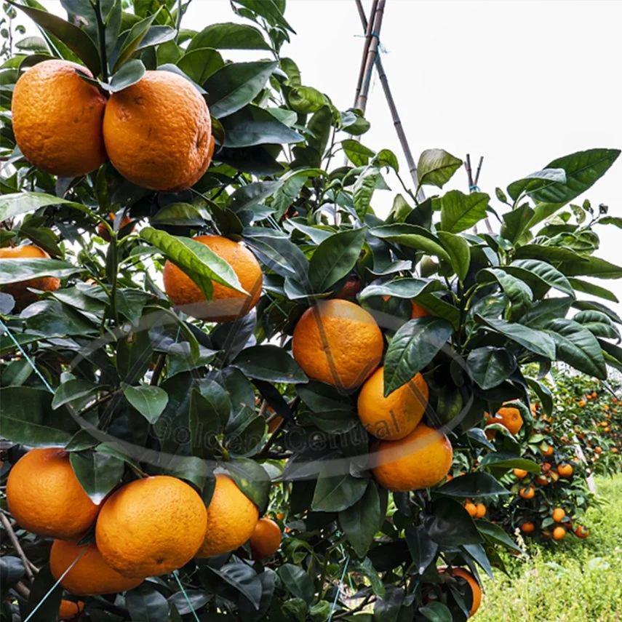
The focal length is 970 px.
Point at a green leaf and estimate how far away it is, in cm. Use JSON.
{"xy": [194, 260], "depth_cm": 66.0}
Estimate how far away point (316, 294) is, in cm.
79.5
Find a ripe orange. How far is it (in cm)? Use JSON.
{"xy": [158, 132], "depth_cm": 67.4}
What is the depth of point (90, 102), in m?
0.68
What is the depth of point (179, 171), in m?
0.70
